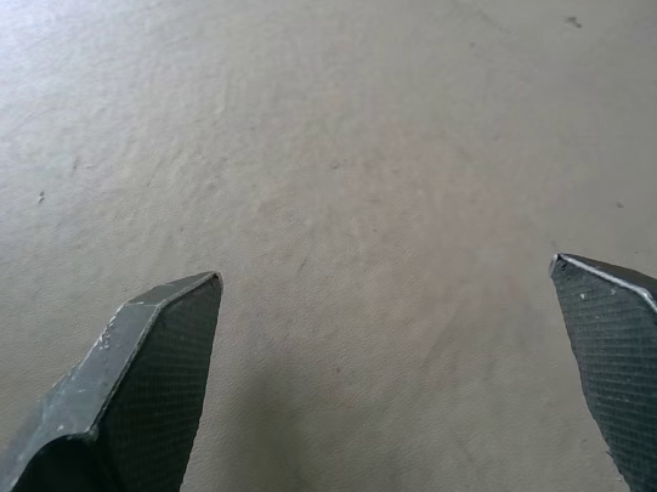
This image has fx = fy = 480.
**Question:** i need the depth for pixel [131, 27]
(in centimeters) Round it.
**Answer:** 18 centimeters

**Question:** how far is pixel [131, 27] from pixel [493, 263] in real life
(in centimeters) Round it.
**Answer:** 15 centimeters

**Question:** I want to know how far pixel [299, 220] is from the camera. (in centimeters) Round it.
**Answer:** 13 centimeters

